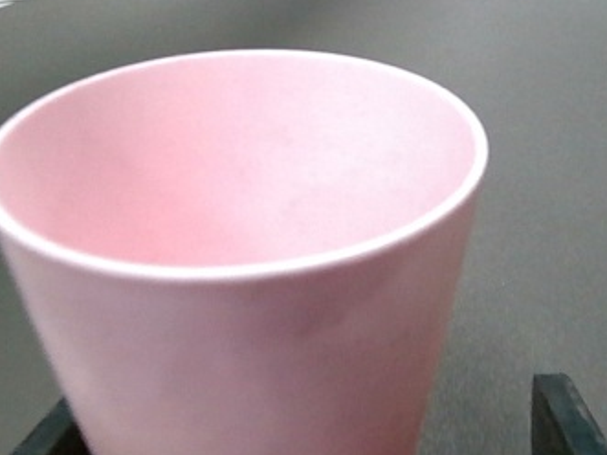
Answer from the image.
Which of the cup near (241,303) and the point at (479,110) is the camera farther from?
point at (479,110)
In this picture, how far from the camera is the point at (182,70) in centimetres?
13.7
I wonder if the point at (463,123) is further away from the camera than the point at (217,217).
no
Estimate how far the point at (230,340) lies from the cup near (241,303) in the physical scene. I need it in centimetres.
0.6
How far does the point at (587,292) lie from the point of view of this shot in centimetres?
20.6
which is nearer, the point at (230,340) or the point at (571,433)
point at (230,340)
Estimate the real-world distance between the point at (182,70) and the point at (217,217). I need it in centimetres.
3.1
